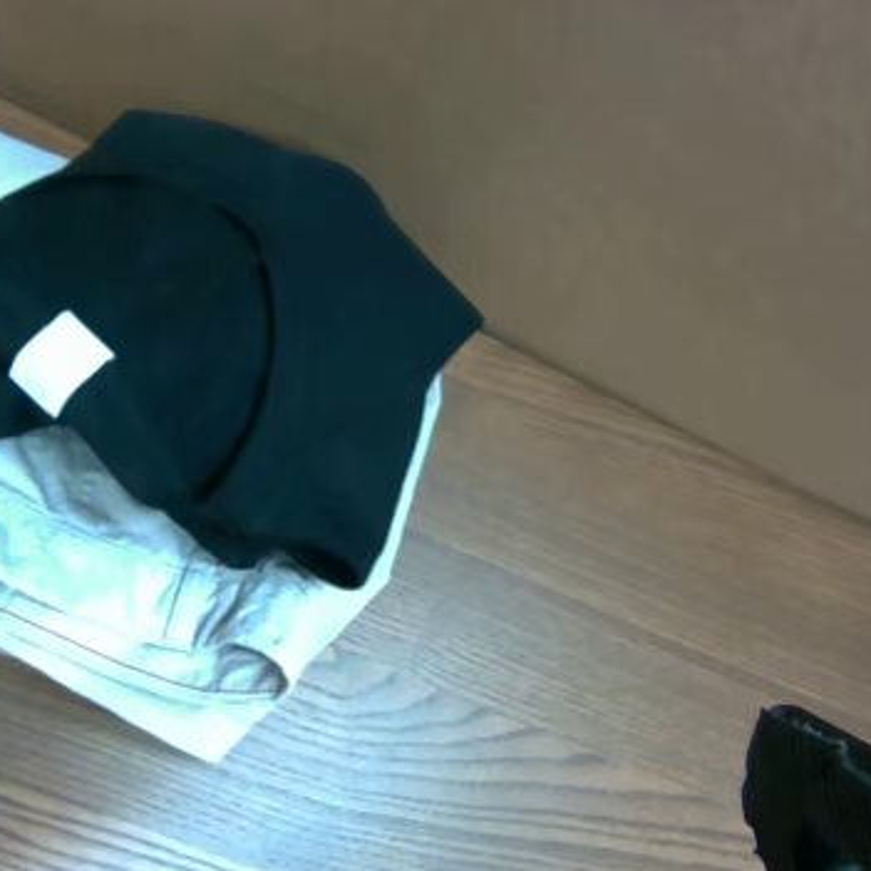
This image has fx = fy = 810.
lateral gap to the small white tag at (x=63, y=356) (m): left 0.118
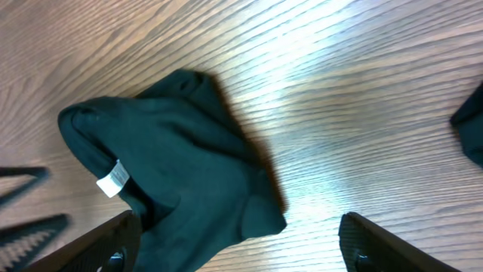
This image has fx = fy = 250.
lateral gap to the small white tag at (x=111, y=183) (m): left 0.145
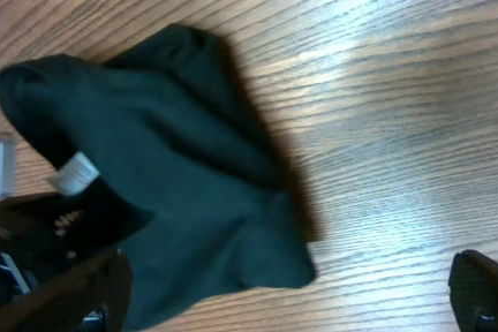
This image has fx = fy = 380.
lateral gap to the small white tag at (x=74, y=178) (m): left 0.161
